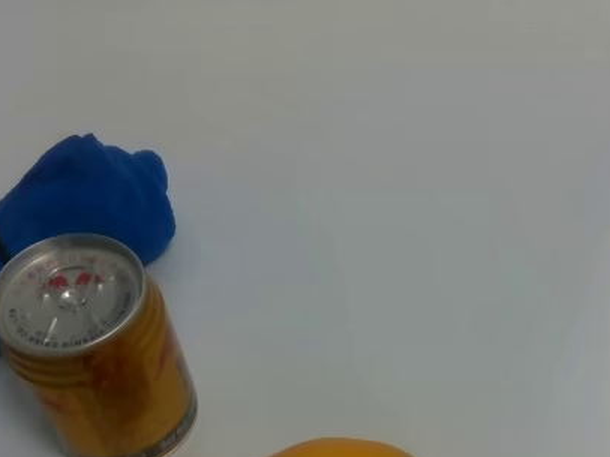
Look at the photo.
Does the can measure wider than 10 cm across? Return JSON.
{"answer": false}

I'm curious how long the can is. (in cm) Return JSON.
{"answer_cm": 10.9}

